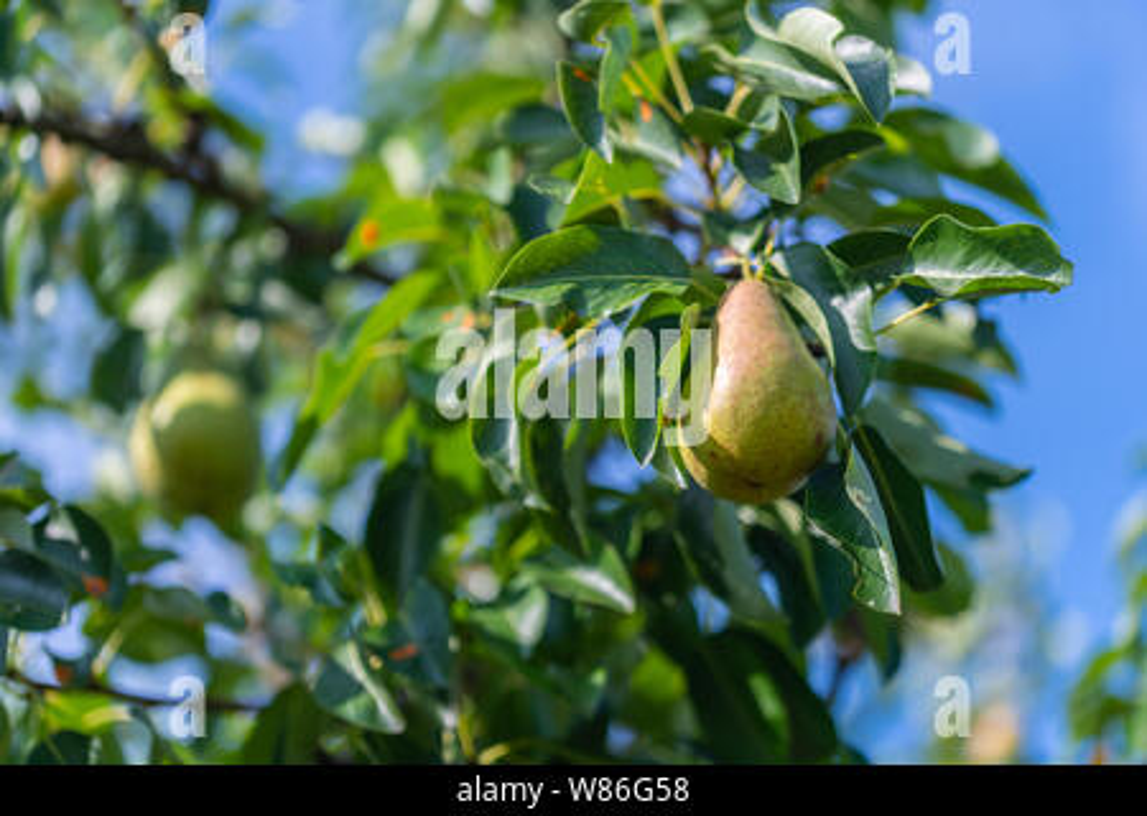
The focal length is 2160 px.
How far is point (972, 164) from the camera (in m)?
0.932
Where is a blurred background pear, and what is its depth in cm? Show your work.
Position in the image: (197, 447)
Edge pixels: (192, 371), (202, 513)
Span in pixels = sqrt((202 - 192)^2 + (513 - 371)^2) = 142 px
Actual span: about 7.6 cm
Distance from the camera = focal length * actual span / span in pixels = 2160 * 7.6 / 142 = 115.6 cm
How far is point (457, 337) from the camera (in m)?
0.908
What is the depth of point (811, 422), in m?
0.738
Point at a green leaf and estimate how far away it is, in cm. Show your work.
Position in the image: (350, 363)
Edge pixels: (276, 480), (419, 274)
Span in pixels = sqrt((419 - 276)^2 + (480 - 274)^2) = 251 px
Actual span: about 11.2 cm
Distance from the camera = focal length * actual span / span in pixels = 2160 * 11.2 / 251 = 96.4 cm
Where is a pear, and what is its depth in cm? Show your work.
Position in the image: (760, 404)
Edge pixels: (758, 503), (763, 281)
Span in pixels = sqrt((763 - 758)^2 + (503 - 281)^2) = 222 px
Actual span: about 7.6 cm
Distance from the camera = focal length * actual span / span in pixels = 2160 * 7.6 / 222 = 73.9 cm
